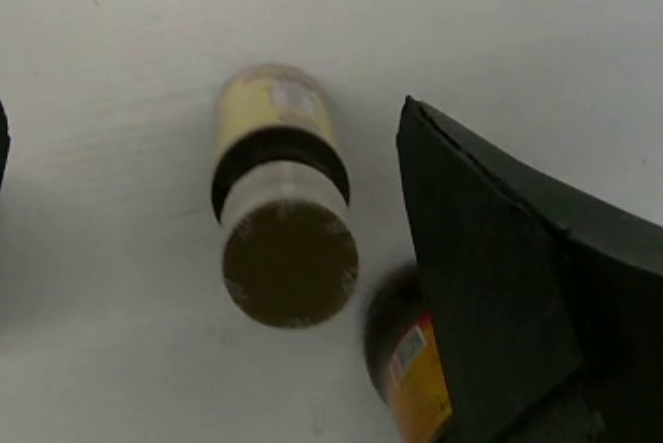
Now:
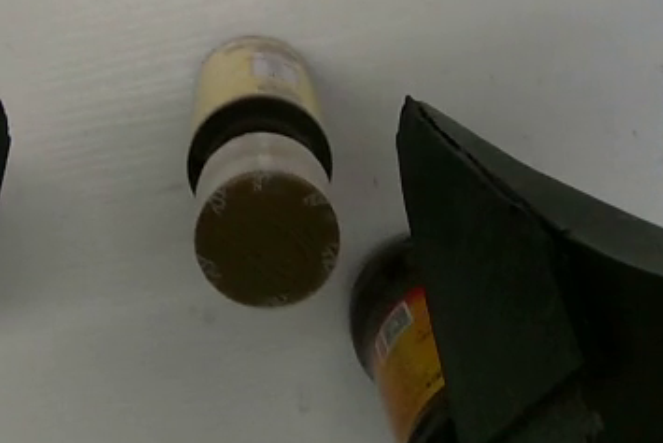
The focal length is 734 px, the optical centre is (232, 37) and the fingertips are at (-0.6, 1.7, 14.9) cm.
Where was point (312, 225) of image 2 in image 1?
[333, 250]
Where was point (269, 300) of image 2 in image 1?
[292, 321]
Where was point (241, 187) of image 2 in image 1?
[266, 215]
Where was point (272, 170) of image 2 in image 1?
[295, 199]
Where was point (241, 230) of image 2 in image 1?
[266, 255]
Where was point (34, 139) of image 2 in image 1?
[57, 162]
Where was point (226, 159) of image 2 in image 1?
[251, 187]
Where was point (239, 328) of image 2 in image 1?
[256, 349]
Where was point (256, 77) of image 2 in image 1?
[276, 107]
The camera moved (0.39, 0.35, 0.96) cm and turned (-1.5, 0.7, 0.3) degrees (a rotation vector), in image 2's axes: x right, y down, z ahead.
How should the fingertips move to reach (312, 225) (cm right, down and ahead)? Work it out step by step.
Match in image 1: (333, 250)
Lens distortion: small
Without the rotation = (333, 250) rotated by (1.5, -0.7, -0.3) degrees = (324, 228)
Disparity in x = 324 - 312 = 12 px
Pixels from centre = 324 - 232 = 92 px
Depth = (focal length * move right - pixels from centre * move ahead) / disparity = (734 * 0.39 - 92 * 0.96) / 12 = (286.26 - 88.32) / 12 = 197.94 / 12 = 16.5 cm
Right of the camera = (x - centre x) * depth / focal length = (312 - 232) * 16.5 / 734 = 1.8 cm
Down from the camera = (y - centre y) * depth / focal length = (225 - 37) * 16.5 / 734 = 4.2 cm
From the fingertips = (right, down, depth) - fingertips = (1.8, 4.2, 16.5) - (-0.6, 1.7, 14.9) = (2.4, 2.5, 1.6) cm
Between the fingers? no
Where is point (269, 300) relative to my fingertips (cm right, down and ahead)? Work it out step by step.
Match in image 1: (292, 321)
Lens distortion: small
Without the rotation = (292, 321) rotated by (1.5, -0.7, -0.3) degrees = (284, 299)
Disparity in x = 284 - 269 = 15 px
Pixels from centre = 284 - 232 = 52 px
Depth = (focal length * move right - pixels from centre * move ahead) / disparity = (734 * 0.39 - 52 * 0.96) / 15 = (286.26 - 49.92) / 15 = 236.34 / 15 = 15.8 cm
Right of the camera = (x - centre x) * depth / focal length = (269 - 232) * 15.8 / 734 = 0.8 cm
Down from the camera = (y - centre y) * depth / focal length = (300 - 37) * 15.8 / 734 = 5.7 cm
From the fingertips = (right, down, depth) - fingertips = (0.8, 5.7, 15.8) - (-0.6, 1.7, 14.9) = (1.4, 4.0, 0.9) cm
Between the fingers? no
